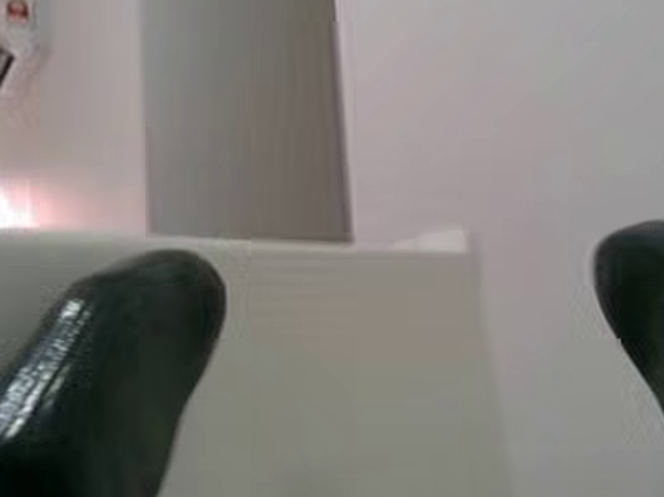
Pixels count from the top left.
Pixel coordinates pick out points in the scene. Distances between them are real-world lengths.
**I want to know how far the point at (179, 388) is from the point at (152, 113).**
0.829 m

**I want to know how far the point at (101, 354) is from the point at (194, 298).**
0.028 m

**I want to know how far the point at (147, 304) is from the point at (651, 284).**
0.062 m

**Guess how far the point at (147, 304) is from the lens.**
0.079 m

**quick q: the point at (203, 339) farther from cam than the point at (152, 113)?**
no

